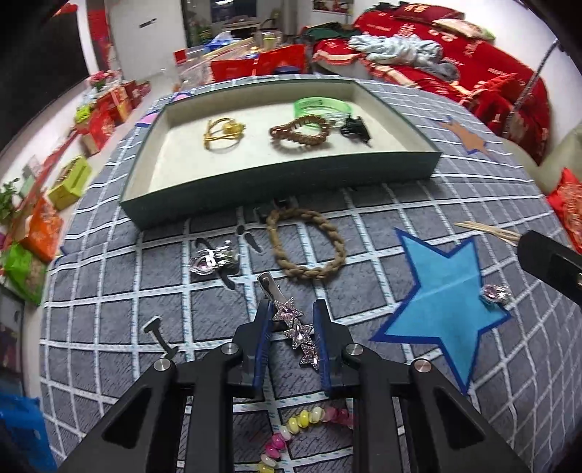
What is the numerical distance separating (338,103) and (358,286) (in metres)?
0.223

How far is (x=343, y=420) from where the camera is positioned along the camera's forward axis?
76 millimetres

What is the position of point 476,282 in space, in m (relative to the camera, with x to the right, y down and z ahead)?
(0.120, 0.022, 0.110)

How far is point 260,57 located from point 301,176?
67.0 centimetres

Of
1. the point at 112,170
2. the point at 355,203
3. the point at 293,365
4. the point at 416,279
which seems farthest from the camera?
the point at 112,170

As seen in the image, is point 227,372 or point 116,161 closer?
point 227,372

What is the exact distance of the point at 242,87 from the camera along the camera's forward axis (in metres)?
0.223

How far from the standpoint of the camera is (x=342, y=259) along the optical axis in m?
0.115

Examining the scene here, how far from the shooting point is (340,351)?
7.7 cm

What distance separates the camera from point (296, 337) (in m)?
0.096

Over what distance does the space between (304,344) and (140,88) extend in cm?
337.2

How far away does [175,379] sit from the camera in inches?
2.37

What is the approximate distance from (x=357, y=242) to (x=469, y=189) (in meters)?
0.144

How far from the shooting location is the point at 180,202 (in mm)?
123

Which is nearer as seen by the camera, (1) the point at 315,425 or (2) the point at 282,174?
(1) the point at 315,425

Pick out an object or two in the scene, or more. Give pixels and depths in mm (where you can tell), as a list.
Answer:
- silver heart brooch (211, 258): 115 mm
- gold bangle (222, 135)
- coloured bead bracelet (302, 429)
- brown spiral hair tie (298, 135)
- green bangle (320, 106)
- purple gem ring (495, 293)

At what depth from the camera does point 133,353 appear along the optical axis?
3.36 inches

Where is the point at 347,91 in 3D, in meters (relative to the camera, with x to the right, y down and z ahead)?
(0.075, -0.222, 0.254)
